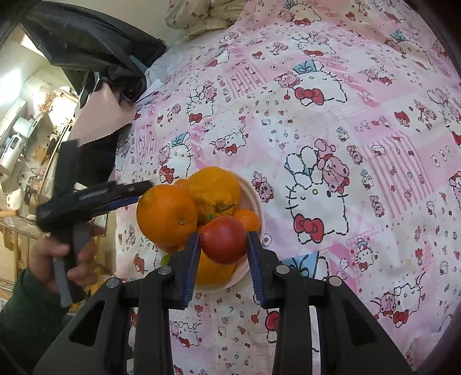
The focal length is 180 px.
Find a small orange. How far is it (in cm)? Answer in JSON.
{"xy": [250, 220], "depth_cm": 20.6}
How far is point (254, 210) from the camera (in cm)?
23.8
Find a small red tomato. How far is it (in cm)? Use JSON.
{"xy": [223, 237], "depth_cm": 10.8}
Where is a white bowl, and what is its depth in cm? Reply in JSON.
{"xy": [250, 201], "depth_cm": 24.6}
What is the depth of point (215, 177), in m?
0.225
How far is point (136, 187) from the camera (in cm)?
21.0
